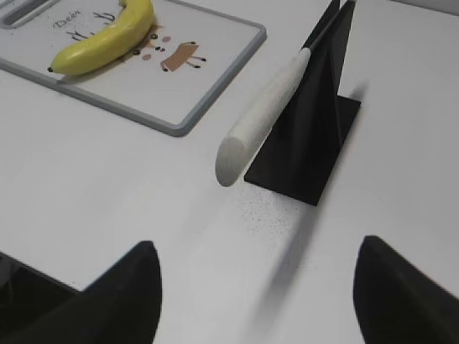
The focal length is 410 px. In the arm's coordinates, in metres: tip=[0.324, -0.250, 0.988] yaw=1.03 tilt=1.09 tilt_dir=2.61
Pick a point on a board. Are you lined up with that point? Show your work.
Board: pixel (212, 84)
Spot straight below the gripper: below the picture
Offset right in the picture ≈ -0.055 m
Offset up in the picture ≈ 0.346 m
Picture right, in the arm's axes = (cos(yaw), sin(yaw)) = (cos(1.03), sin(1.03)) = (0.515, 0.857)
Picture up, in the arm's axes = (-sin(yaw), cos(yaw)) = (-0.857, 0.515)
Move = offset right * picture right + offset up * picture up = -0.055 * (0.515, 0.857) + 0.346 * (-0.857, 0.515) = (-0.325, 0.131) m
New position = tip + move = (0.324, -0.250) + (-0.325, 0.131) = (-0.001, -0.119) m
Distance to move = sqrt((-0.325)^2 + 0.131^2) = 0.350 m
Lined up (within 0.02 m)? 0.350 >= 0.02, so no
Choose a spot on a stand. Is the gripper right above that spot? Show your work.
Stand: pixel (308, 126)
Spot straight below the gripper: below the picture
Offset right in the picture ≈ 0.045 m
Offset up in the picture ≈ 0.217 m
Picture right, in the arm's axes = (cos(yaw), sin(yaw)) = (cos(1.03), sin(1.03)) = (0.515, 0.857)
Picture up, in the arm's axes = (-sin(yaw), cos(yaw)) = (-0.857, 0.515)
Move = offset right * picture right + offset up * picture up = 0.045 * (0.515, 0.857) + 0.217 * (-0.857, 0.515) = (-0.163, 0.150) m
New position = tip + move = (0.324, -0.250) + (-0.163, 0.150) = (0.161, -0.100) m
Distance to move = sqrt((-0.163)^2 + 0.150^2) = 0.222 m
Lined up (within 0.02 m)? 0.222 >= 0.02, so no
